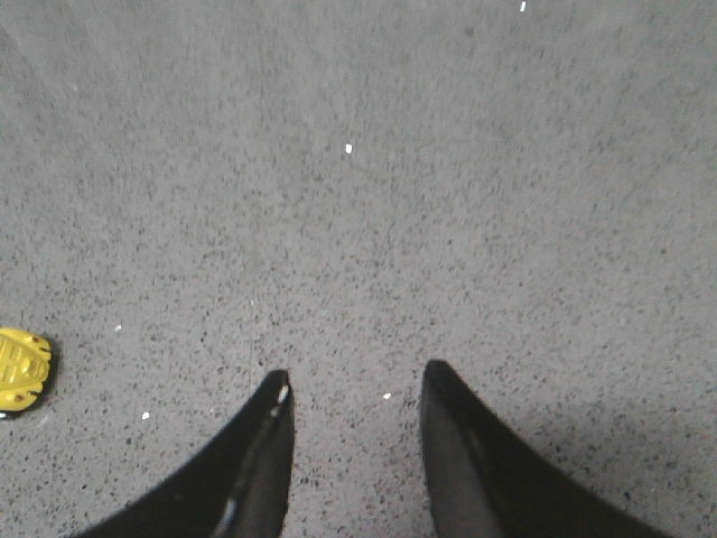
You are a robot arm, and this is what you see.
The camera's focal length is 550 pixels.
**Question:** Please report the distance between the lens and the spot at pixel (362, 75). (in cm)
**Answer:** Approximately 42.1 centimetres.

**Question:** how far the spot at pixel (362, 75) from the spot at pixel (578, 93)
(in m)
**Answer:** Estimated: 0.156 metres.

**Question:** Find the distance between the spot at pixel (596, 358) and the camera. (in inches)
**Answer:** That's 11.2 inches.

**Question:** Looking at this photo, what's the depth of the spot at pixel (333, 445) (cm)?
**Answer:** It's about 27.3 centimetres away.

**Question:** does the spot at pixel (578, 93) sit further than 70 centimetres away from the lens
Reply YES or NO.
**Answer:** NO

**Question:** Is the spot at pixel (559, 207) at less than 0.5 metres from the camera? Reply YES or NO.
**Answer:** YES

